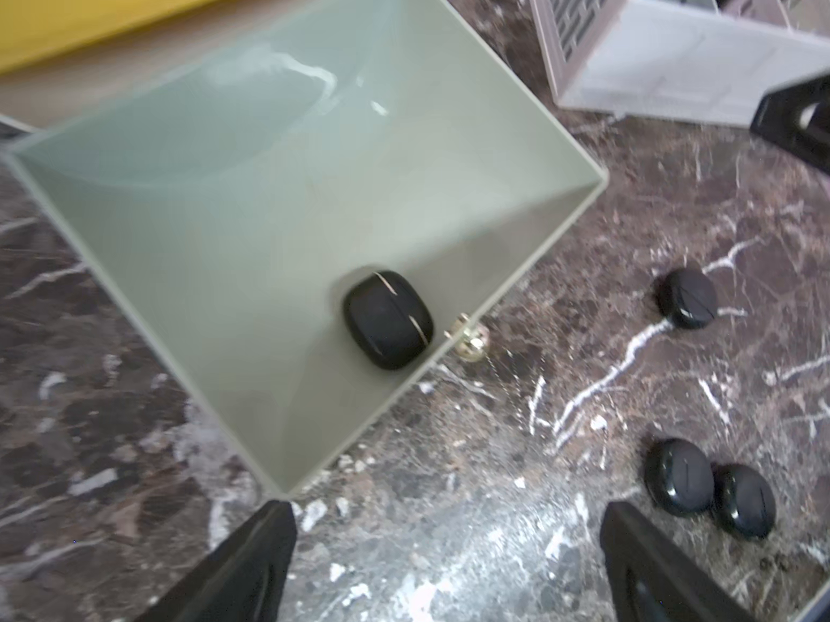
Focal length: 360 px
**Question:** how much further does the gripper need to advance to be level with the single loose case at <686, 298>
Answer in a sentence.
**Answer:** Ignoring sideways offset, the single loose case at <686, 298> is ahead of the fingertips along the approach axis by 7.8 in.

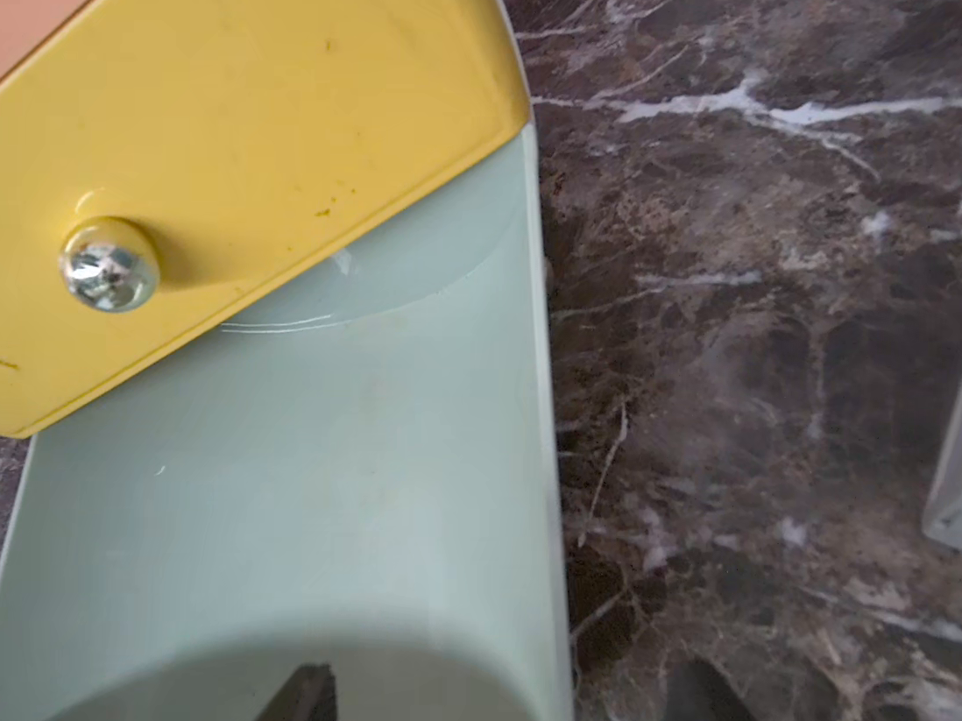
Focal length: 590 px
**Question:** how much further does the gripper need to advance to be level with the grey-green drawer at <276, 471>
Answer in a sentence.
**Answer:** Ignoring sideways offset, the grey-green drawer at <276, 471> is ahead of the fingertips along the approach axis by 5.2 in.

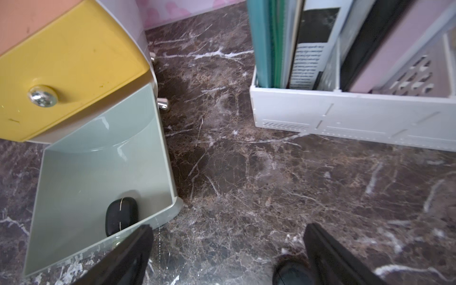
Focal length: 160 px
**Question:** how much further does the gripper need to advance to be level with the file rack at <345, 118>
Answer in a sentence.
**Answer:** Ignoring sideways offset, the file rack at <345, 118> is ahead of the fingertips along the approach axis by 4.2 in.

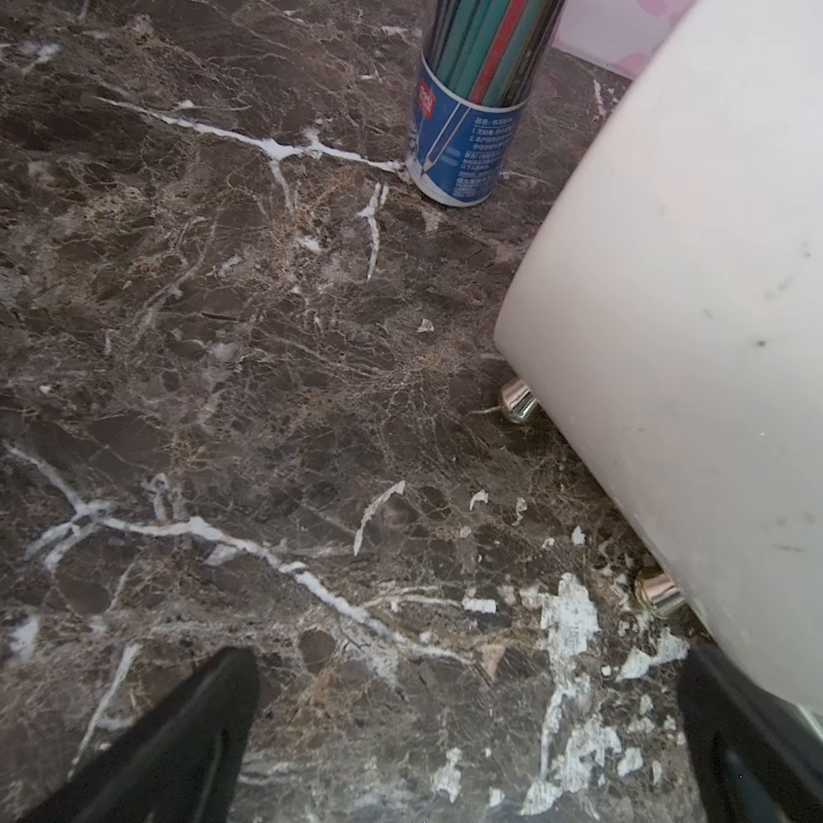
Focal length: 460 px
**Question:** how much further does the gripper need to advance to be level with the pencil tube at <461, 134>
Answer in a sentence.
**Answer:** Ignoring sideways offset, the pencil tube at <461, 134> is ahead of the fingertips along the approach axis by 9.5 in.

